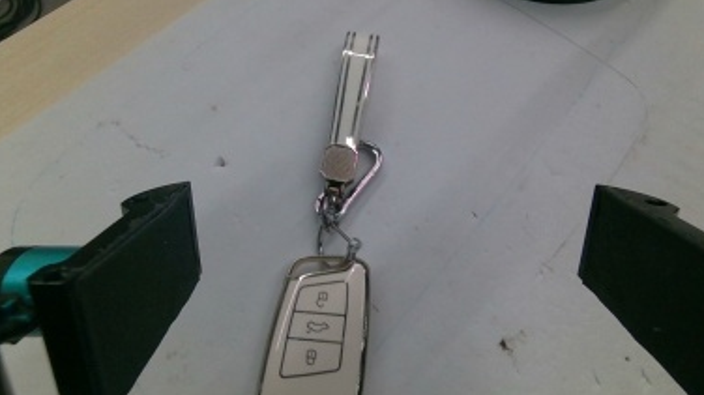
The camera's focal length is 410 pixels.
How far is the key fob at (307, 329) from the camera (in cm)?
16.1
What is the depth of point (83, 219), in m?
0.191
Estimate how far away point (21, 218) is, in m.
0.191
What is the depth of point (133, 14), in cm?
26.6
